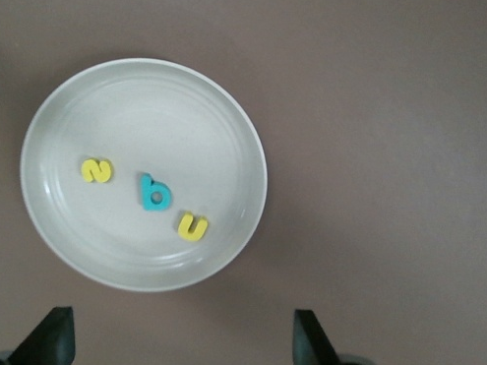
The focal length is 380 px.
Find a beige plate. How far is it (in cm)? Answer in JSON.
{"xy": [190, 114], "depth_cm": 31.0}
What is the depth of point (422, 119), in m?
0.324
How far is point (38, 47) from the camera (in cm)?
29.6
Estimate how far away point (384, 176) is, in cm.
34.0
